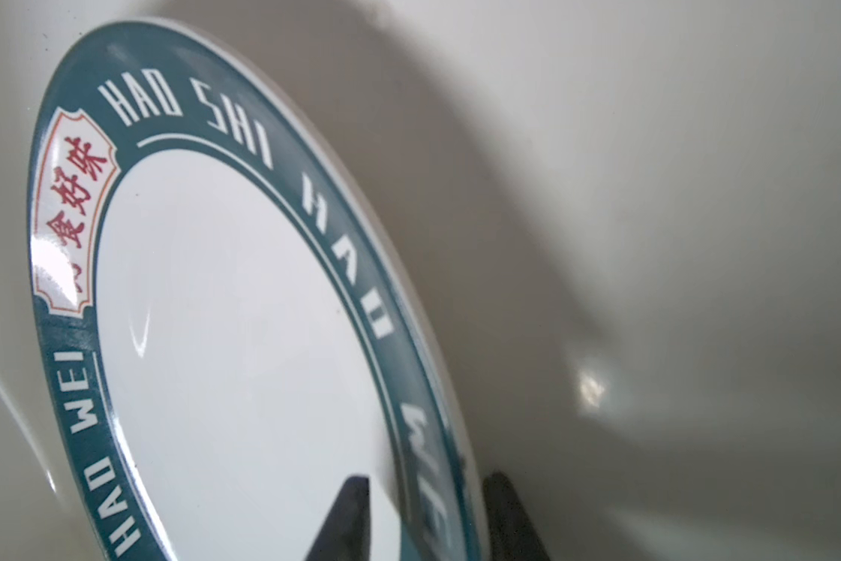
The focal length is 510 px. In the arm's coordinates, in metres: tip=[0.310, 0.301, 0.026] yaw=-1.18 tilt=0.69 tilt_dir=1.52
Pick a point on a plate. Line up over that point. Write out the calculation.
Plate: at (236, 345)
Where the gripper would land: (420, 500)
Offset right in the picture ≈ -0.055 m
Offset up in the picture ≈ 0.014 m
Picture right, in the arm's axes = (cos(yaw), sin(yaw)) = (cos(-1.18), sin(-1.18)) = (0.381, -0.925)
Picture up, in the arm's axes = (-sin(yaw), cos(yaw)) = (0.925, 0.381)
Move = offset right × picture right + offset up × picture up = -0.055 × (0.381, -0.925) + 0.014 × (0.925, 0.381) = (-0.008, 0.056) m
Goal = tip + move = (0.310, 0.301) + (-0.008, 0.056) = (0.302, 0.357) m
Length of the move = √((-0.008)² + 0.056²) = 0.057 m
Lined up before moving (within 0.02 m)? 0.057 ≥ 0.02, so no
